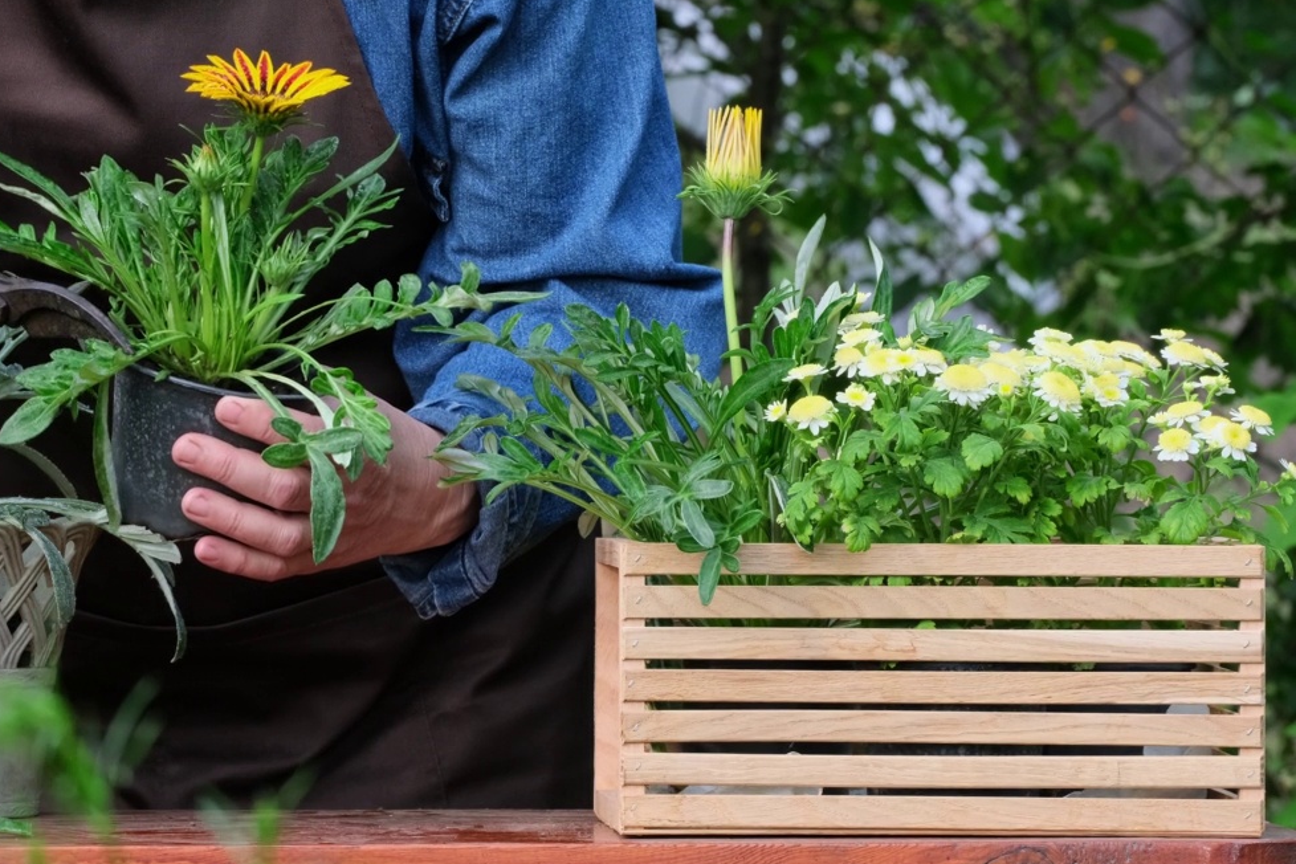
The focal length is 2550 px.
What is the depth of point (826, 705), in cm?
128.9
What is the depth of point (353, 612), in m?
1.625
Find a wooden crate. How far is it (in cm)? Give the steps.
Location: (932, 708)
Edge pixels: (596, 692), (1263, 692)
Apparent span = 1263 − 596 = 667 px
Physical span ≈ 33.6 cm
Depth = focal length × physical span / apparent span = 2550 × 33.6 / 667 = 128.5 cm
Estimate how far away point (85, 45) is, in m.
1.505
